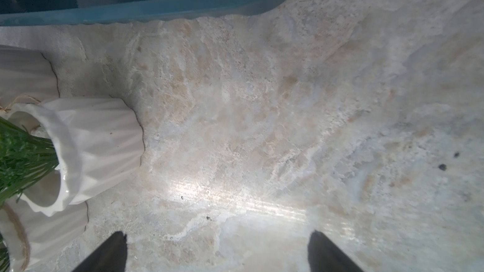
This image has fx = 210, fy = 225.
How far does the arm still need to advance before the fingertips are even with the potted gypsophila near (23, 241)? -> Something like 8.0cm.
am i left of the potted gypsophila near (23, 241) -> No.
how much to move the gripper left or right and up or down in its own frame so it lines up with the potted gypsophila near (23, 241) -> It's 20.8cm left and 11.1cm down in the gripper's frame.
